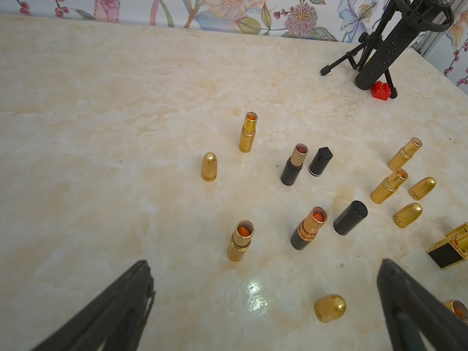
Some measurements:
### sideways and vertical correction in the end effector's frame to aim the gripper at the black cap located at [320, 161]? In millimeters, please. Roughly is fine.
right: 75mm / down: 76mm

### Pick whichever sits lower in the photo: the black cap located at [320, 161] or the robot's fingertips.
the robot's fingertips

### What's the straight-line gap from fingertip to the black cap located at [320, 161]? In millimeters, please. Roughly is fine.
234mm

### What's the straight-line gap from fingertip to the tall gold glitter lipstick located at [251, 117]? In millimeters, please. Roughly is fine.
221mm

